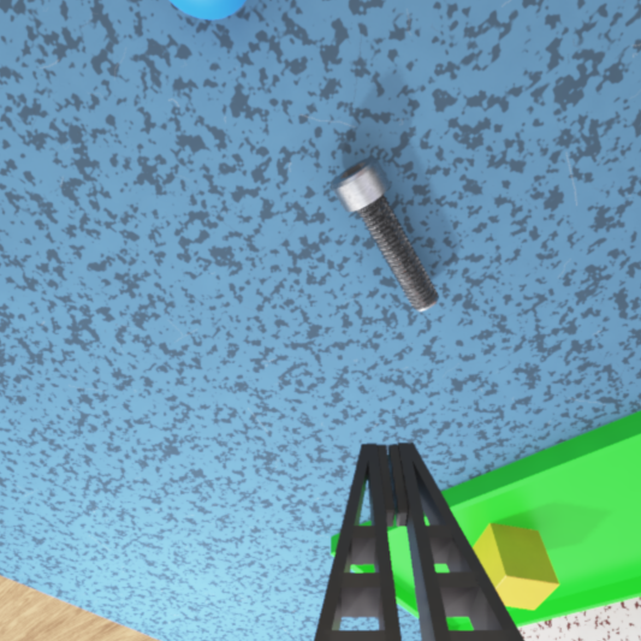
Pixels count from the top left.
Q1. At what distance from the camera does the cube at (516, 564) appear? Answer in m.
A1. 0.324 m

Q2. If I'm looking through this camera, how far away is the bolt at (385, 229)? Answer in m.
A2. 0.201 m

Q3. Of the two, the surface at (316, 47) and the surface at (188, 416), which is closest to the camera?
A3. The surface at (316, 47)

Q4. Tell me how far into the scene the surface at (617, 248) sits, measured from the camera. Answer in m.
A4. 0.220 m

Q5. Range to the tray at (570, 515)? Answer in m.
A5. 0.340 m

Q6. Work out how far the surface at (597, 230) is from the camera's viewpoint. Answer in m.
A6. 0.216 m

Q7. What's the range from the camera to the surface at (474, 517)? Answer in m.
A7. 0.349 m

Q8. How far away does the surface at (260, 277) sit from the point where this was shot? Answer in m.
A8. 0.242 m

